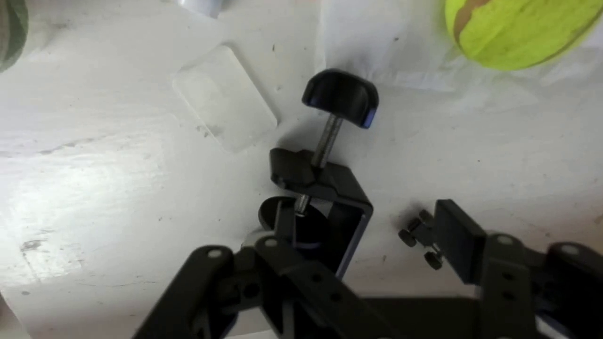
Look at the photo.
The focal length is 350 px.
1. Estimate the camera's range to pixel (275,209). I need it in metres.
0.201 m
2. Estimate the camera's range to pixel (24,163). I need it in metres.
0.186 m
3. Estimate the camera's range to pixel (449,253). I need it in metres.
0.148 m
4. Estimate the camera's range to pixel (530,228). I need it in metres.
0.247 m
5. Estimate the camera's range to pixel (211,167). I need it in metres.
0.198 m
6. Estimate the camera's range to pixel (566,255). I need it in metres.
0.110 m
